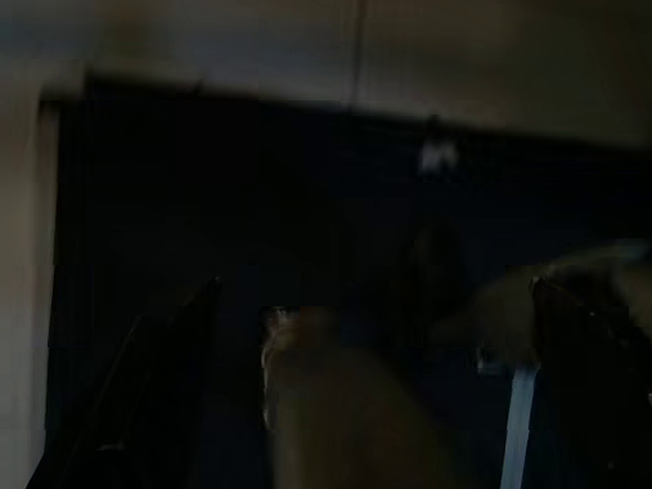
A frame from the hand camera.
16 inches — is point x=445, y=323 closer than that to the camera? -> no
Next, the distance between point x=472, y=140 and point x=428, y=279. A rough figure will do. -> 7 inches
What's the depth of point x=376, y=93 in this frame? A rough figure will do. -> 23 inches
